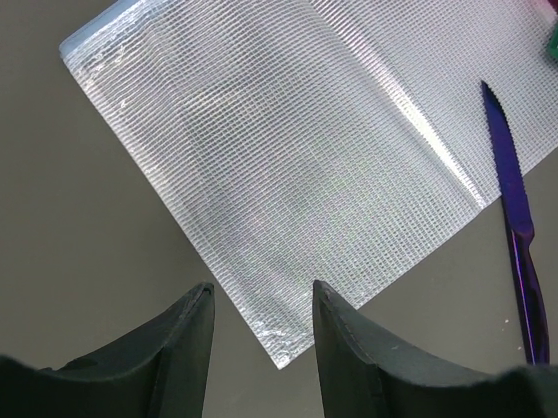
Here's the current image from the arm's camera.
The left/right displacement of the dark blue-purple knife relative to the tool tip is 183 millimeters to the right.
From the viewpoint of this photo, the dark blue-purple knife is 275 millimeters away.
